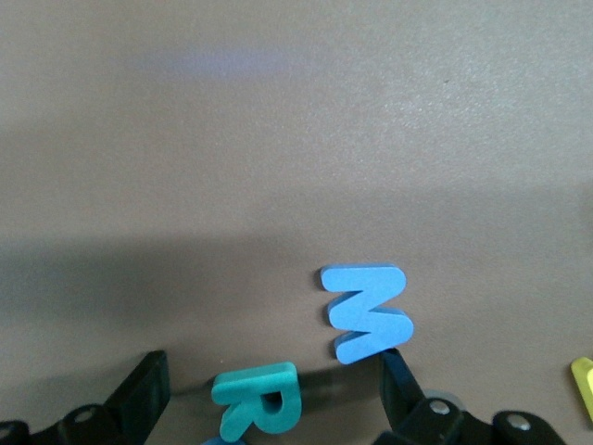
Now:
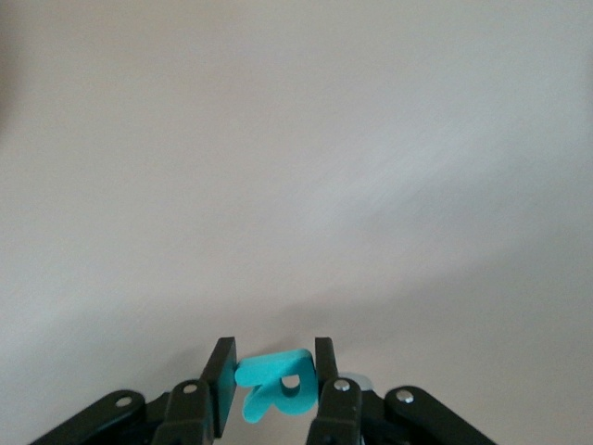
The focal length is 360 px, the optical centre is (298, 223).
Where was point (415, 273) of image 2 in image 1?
out of view
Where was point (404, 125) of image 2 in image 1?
out of view
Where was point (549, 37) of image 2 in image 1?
out of view
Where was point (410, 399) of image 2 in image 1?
on the gripper
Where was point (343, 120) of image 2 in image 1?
out of view
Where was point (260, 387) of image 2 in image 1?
moved
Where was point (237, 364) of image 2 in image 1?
on the gripper
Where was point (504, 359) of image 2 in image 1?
out of view
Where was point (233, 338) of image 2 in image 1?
on the gripper
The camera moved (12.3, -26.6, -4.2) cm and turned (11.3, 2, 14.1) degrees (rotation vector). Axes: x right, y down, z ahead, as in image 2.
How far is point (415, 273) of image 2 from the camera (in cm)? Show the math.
Same point in image 1: out of view, so can't triangulate
Depth by eye ~ 22.1 cm
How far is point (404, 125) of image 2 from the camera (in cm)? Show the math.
Same point in image 1: out of view, so can't triangulate
Depth by eye ~ 23.2 cm
